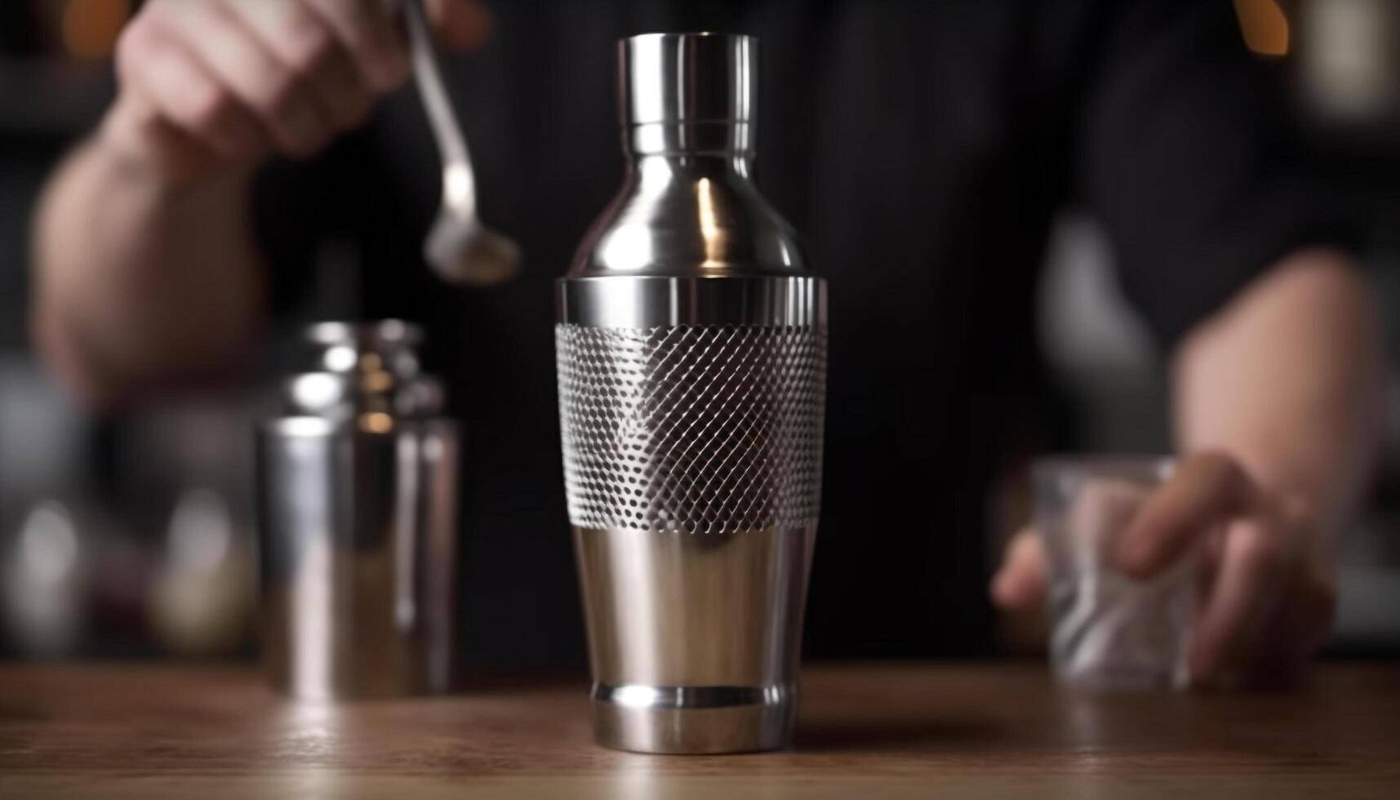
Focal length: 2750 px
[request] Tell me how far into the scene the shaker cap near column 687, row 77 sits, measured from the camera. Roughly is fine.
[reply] approx. 36 inches
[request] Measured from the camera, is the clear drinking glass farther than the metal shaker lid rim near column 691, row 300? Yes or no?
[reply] yes
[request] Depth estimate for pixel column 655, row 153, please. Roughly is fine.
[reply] approx. 36 inches
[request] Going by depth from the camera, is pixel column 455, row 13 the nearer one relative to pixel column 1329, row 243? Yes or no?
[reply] yes
